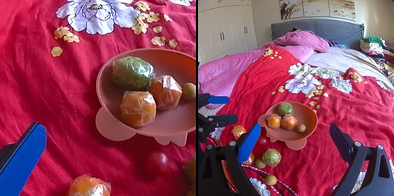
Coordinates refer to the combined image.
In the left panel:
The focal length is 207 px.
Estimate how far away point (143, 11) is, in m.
0.371
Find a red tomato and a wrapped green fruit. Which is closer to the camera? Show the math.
Red tomato: at (157, 163), depth: about 19.7 cm
Wrapped green fruit: at (133, 72), depth: about 24.9 cm
Compare the depths: 19.7 < 24.9
Answer: red tomato
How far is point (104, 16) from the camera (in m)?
0.353
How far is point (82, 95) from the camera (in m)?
0.246
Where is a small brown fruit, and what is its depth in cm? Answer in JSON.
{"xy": [189, 91], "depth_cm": 26.3}
